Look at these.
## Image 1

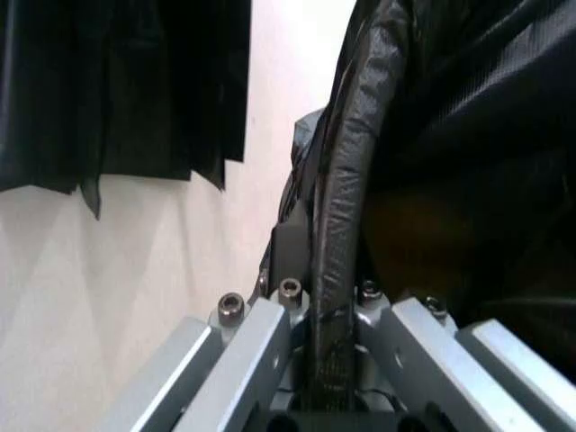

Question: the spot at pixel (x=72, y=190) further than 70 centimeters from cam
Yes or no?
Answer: No

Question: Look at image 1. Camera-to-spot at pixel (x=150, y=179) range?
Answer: From where the picture was taken, the spot at pixel (x=150, y=179) is about 39.9 centimeters away.

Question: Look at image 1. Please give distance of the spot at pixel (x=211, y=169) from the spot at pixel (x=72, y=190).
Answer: The distance separating the spot at pixel (x=211, y=169) and the spot at pixel (x=72, y=190) is roughly 15.4 centimeters.

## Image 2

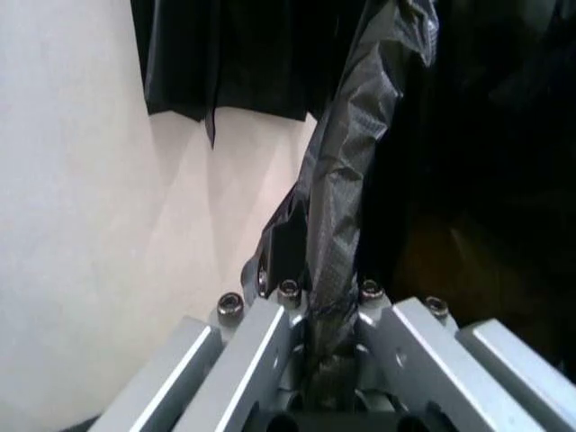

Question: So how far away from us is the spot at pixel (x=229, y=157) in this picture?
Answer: Measured from the camera, the spot at pixel (x=229, y=157) is 41.1 centimeters away.

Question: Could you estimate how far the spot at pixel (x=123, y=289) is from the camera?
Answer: Measured from the camera, the spot at pixel (x=123, y=289) is 40.9 centimeters away.

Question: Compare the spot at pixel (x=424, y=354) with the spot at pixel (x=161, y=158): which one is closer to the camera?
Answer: Between the spot at pixel (x=424, y=354) and the spot at pixel (x=161, y=158), the one that comes first in depth is the spot at pixel (x=424, y=354).

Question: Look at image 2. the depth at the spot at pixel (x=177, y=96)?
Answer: The spot at pixel (x=177, y=96) has a depth from the camera of 33.3 centimeters.

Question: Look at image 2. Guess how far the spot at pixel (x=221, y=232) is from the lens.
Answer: The depth at the spot at pixel (x=221, y=232) is 44.5 centimeters.

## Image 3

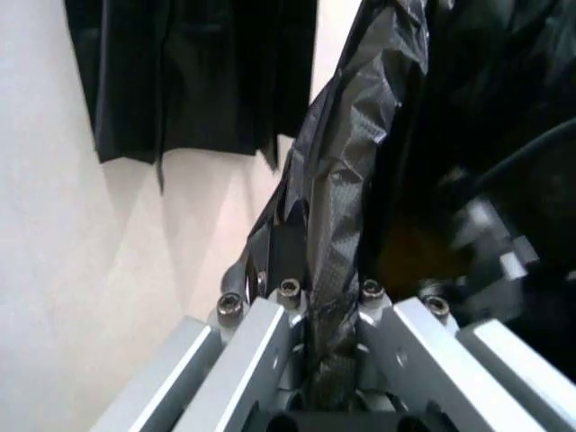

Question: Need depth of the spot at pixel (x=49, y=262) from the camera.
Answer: The depth of the spot at pixel (x=49, y=262) is 36.4 centimeters.

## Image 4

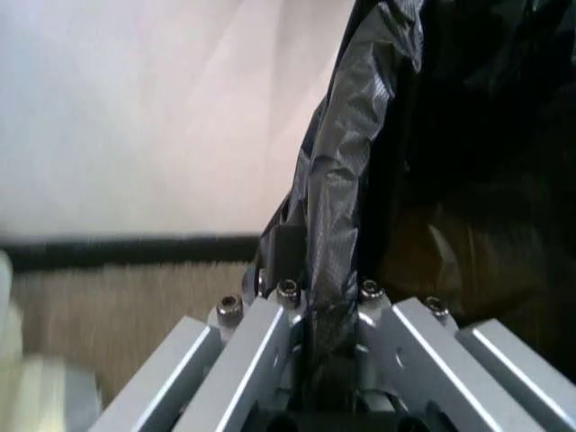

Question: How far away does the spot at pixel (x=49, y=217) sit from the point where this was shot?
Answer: The spot at pixel (x=49, y=217) sits 40.9 centimeters from the camera.

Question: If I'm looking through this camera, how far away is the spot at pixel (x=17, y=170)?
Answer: The distance from the camera to the spot at pixel (x=17, y=170) is 36.4 centimeters.

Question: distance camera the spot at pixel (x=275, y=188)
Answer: The camera's distance to the spot at pixel (x=275, y=188) comes out to 48.2 centimeters.

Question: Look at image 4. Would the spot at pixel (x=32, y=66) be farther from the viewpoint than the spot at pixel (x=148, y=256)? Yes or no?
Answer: No

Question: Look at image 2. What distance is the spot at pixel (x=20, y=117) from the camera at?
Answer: From where the picture was taken, the spot at pixel (x=20, y=117) is about 29.6 centimeters away.

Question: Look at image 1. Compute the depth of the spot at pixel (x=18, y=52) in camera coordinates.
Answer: Seen from the camera, the spot at pixel (x=18, y=52) lies at a depth of 24.5 centimeters.

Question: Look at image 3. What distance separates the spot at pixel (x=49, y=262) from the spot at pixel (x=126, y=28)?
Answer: The spot at pixel (x=49, y=262) and the spot at pixel (x=126, y=28) sit about 23.8 centimeters from each other.

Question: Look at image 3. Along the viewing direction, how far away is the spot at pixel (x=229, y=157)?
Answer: The camera's distance to the spot at pixel (x=229, y=157) comes out to 45.0 centimeters.

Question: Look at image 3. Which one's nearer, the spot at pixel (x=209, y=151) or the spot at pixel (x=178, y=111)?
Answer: Between the spot at pixel (x=209, y=151) and the spot at pixel (x=178, y=111), the one closer to the camera is the spot at pixel (x=178, y=111).

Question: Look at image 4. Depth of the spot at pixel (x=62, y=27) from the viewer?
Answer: The camera's distance to the spot at pixel (x=62, y=27) comes out to 29.6 centimeters.

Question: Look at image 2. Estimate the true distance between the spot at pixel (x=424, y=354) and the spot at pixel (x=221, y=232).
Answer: In the real scene, the spot at pixel (x=424, y=354) and the spot at pixel (x=221, y=232) are separated by 39.8 centimeters, point to point.

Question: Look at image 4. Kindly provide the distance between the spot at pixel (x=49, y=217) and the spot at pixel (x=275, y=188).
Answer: The straight-line distance between the spot at pixel (x=49, y=217) and the spot at pixel (x=275, y=188) is 32.7 centimeters.

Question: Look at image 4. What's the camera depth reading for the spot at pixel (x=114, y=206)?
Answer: The spot at pixel (x=114, y=206) has a depth from the camera of 42.5 centimeters.

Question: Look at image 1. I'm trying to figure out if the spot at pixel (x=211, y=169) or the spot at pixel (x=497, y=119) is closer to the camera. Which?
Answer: Of the spot at pixel (x=211, y=169) and the spot at pixel (x=497, y=119), the lower depth value goes to the spot at pixel (x=497, y=119).

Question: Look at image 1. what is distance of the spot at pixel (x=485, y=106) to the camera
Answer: The spot at pixel (x=485, y=106) lies at roughly 12.2 centimeters from the camera.

